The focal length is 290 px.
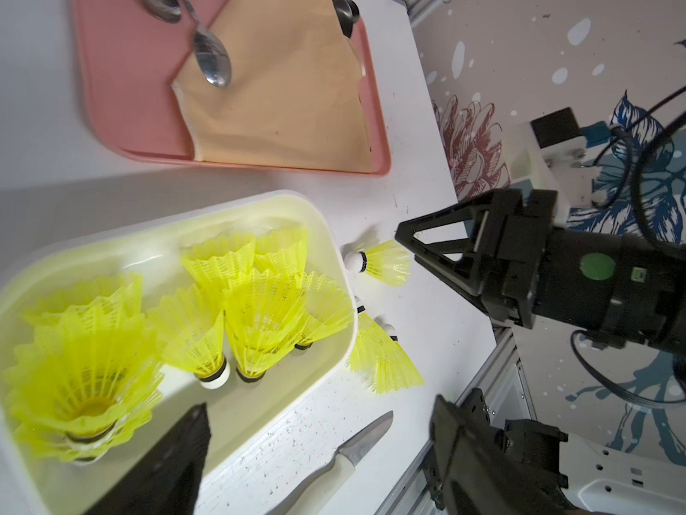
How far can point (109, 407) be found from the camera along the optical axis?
159 mm

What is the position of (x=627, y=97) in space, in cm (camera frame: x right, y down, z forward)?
(46.0, -24.3, 49.2)

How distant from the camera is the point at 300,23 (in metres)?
0.358

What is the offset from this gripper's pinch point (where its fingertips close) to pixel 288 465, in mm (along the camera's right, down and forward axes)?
(-49, 146, 194)

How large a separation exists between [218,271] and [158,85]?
6.86 inches

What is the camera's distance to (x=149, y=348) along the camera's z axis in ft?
0.597

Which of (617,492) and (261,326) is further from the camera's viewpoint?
(617,492)

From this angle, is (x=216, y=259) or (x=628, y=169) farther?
(x=628, y=169)

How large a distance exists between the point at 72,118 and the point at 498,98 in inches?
27.40

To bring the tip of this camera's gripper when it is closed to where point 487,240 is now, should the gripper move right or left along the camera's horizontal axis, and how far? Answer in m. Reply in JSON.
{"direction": "right", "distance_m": 0.092}

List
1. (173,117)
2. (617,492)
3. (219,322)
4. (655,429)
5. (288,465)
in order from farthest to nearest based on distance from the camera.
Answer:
(655,429) > (617,492) > (288,465) > (173,117) > (219,322)

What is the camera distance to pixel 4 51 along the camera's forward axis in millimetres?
185

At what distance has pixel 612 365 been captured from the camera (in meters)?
0.607

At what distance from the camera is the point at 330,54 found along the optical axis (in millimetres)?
382

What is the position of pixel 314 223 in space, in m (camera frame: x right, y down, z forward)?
(-0.028, -0.031, 0.282)

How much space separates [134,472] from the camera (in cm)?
6.4

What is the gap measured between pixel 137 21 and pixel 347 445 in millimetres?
456

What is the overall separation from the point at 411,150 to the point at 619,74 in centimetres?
34.0

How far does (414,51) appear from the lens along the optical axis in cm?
60.3

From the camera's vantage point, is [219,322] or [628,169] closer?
[219,322]

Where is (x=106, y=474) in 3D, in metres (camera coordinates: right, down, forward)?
(-0.168, 0.144, 0.196)

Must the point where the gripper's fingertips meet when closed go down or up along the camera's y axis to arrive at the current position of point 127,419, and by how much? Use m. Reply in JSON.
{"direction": "down", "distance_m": 0.043}

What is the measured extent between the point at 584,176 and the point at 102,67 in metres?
0.374

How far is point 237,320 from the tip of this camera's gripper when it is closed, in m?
0.140

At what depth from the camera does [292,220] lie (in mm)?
283

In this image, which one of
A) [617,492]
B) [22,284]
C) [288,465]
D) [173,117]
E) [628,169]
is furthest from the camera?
[628,169]

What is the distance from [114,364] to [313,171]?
0.866 ft
